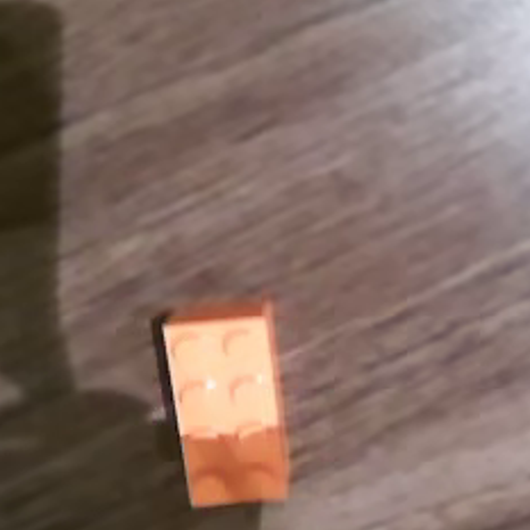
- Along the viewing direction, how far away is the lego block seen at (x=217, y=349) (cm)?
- 13.1 centimetres, roughly.
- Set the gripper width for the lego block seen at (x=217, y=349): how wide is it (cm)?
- 1.8 centimetres wide.
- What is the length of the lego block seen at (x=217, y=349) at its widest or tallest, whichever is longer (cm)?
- Looks like 3.5 centimetres.
